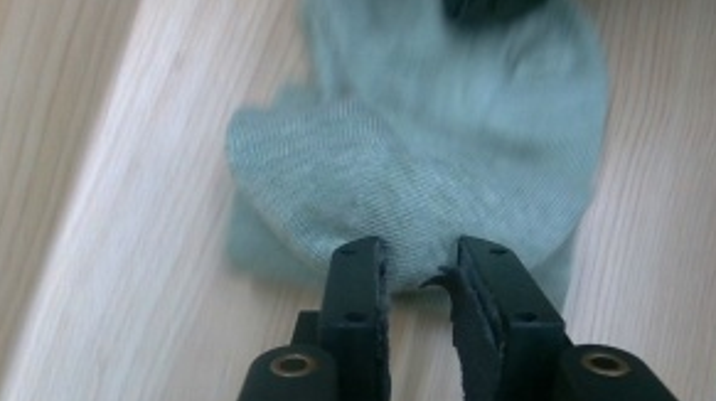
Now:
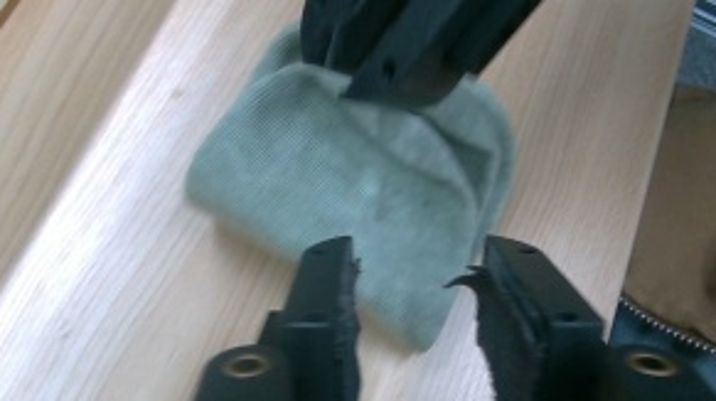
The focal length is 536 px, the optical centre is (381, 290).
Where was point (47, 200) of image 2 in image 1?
[56, 212]
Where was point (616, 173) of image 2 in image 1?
out of view
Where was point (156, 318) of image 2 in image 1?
[199, 331]
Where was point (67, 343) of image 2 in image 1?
[107, 373]
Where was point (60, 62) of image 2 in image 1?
[40, 48]
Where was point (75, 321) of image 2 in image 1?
[110, 347]
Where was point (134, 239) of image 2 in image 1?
[159, 243]
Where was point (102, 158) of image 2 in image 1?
[107, 153]
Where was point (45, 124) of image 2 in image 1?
[37, 124]
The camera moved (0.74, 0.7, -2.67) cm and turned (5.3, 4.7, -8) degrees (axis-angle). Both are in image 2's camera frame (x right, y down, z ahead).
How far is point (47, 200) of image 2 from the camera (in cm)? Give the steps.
Same point in image 1: (56, 212)
Lens distortion: small
Corrected for the turn = (56, 212) rotated by (-5.3, -4.7, 8) degrees = (9, 210)
Disparity in x = 9 - 47 = -38 px
Pixels from centre = 9 - 381 = -372 px
Depth = (focal length · move right - pixels from centre · move ahead) / disparity = (536 · 0.74 - (-372) · (-2.67)) / (-38) = (396.64 - 993.24) / (-38) = -596.6 / (-38) = 15.7 cm
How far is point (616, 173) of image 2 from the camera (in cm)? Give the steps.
Same point in image 1: out of view, so can't triangulate
Depth by eye ≈ 18.9 cm
